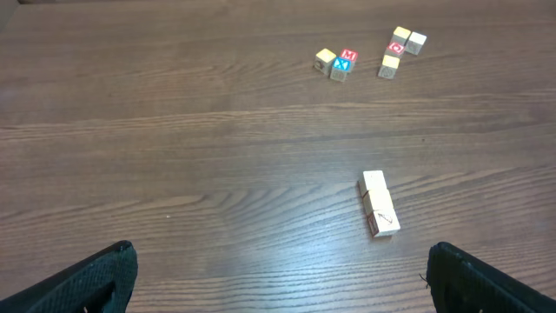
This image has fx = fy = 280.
Along the optical axis, what's the offset from point (265,248) to point (28,30) in millimeters? No need to be exact. -> about 217 millimetres
In terms of distance to the camera, which is greater: point (343,204) or point (254,81)? -> point (254,81)
Distance of point (228,50) relative to point (28,30) in millimeters? No need to be exact. -> about 446 millimetres
Could you estimate how far point (412,117) is from the camera in millimeters? No need to be exact. -> about 515 millimetres
what depth is point (228,50) at
Measure in millimeters. No need to be exact. -> about 590 millimetres
What is the depth value of point (339,78) in millimeters? No need to be exact. -> about 550 millimetres
